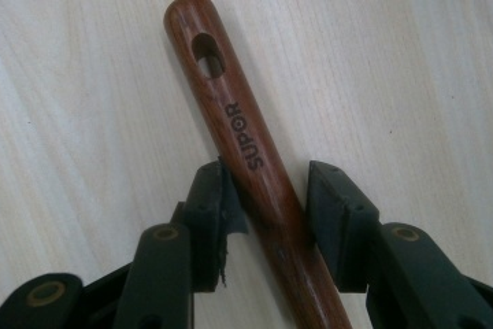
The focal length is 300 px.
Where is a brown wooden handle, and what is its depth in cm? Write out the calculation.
Location: (193, 26)
Edge pixels: (233, 176), (279, 157)
Apparent size = √((279 - 233)² + (176 - 157)²) = 50 px
Actual size ≈ 1.4 cm
Depth = focal length × actual size / apparent size = 300 × 1.4 / 50 = 8.4 cm
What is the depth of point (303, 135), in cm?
11.3
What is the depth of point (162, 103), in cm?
11.3
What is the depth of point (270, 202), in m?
0.09
